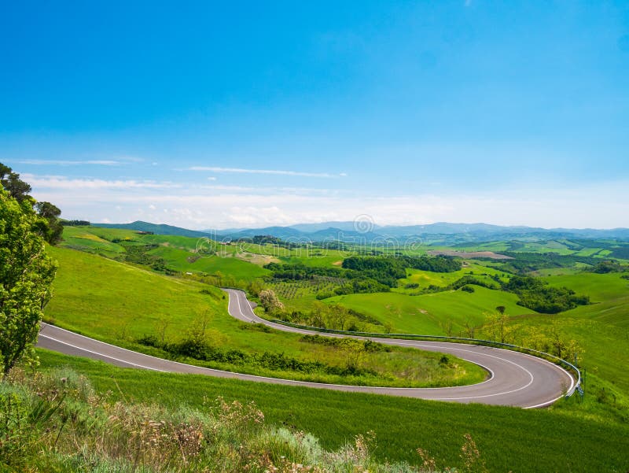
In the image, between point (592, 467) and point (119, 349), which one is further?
point (119, 349)

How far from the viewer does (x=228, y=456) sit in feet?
23.6

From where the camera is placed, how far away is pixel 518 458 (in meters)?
14.1

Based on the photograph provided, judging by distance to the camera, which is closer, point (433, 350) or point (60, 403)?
point (60, 403)

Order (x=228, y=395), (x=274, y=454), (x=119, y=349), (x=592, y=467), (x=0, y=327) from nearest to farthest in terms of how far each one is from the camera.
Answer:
(x=274, y=454) < (x=0, y=327) < (x=592, y=467) < (x=228, y=395) < (x=119, y=349)

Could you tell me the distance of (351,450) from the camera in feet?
30.9

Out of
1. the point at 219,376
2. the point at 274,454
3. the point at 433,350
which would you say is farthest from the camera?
the point at 433,350

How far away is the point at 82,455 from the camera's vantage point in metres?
6.11

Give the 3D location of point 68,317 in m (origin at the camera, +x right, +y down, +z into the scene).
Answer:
(-30.23, 9.93, 38.78)

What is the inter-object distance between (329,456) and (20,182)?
3230 inches

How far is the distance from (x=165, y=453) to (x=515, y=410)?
21.9m

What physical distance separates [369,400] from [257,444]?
47.5 ft

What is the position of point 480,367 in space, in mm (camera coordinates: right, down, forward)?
(18112, 14216, 34438)

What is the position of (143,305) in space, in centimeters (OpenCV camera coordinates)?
(-2738, 1108, 5062)

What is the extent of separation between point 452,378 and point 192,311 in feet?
137

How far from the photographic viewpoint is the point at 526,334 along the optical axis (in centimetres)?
5662

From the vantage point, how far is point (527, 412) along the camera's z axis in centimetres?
1992

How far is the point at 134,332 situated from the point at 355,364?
86.6 ft

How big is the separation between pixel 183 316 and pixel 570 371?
4976 centimetres

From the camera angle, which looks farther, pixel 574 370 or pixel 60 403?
pixel 574 370

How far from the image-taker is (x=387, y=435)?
1534cm

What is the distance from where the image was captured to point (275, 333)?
5119 centimetres

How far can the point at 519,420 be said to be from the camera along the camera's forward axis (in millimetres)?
18484
